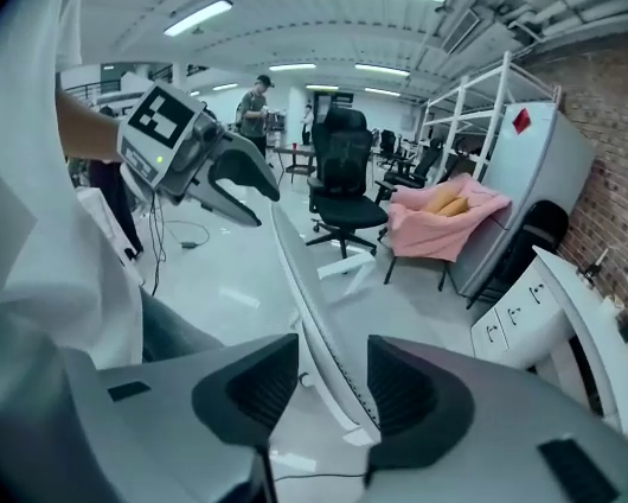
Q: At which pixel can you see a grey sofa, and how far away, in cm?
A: No grey sofa visible.
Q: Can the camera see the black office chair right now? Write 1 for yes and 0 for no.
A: 1
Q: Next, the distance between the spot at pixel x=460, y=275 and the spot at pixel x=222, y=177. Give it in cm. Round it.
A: Around 168 cm.
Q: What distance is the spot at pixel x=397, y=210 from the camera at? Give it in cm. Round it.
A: Around 132 cm.
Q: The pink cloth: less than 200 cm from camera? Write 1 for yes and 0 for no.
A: 1
